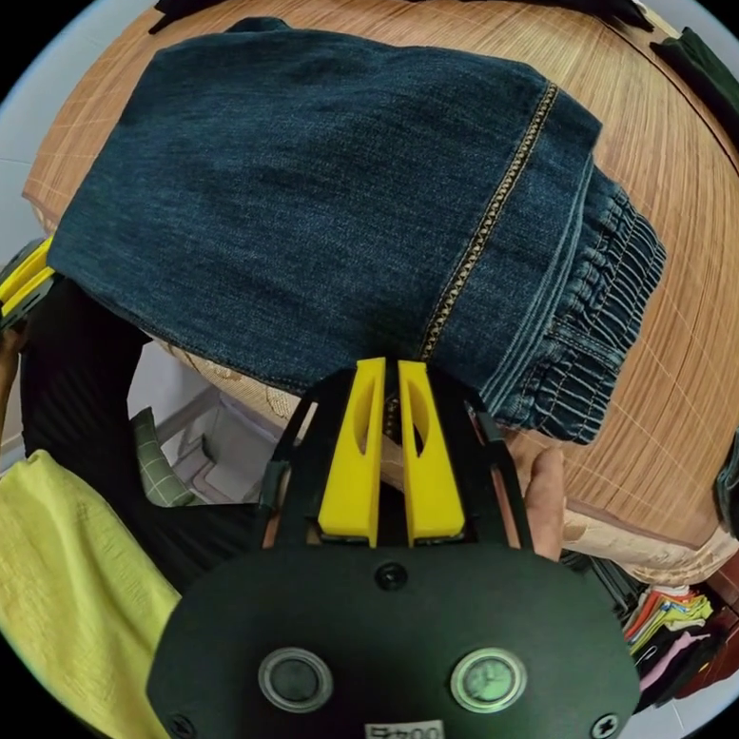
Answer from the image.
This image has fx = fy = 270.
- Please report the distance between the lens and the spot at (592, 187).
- roughly 10.9 cm
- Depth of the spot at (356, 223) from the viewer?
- roughly 14.5 cm
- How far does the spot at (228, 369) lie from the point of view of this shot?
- roughly 18.8 cm
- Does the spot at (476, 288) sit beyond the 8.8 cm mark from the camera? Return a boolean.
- true
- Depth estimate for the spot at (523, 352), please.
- roughly 13.5 cm
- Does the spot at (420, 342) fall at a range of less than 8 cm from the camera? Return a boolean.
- false
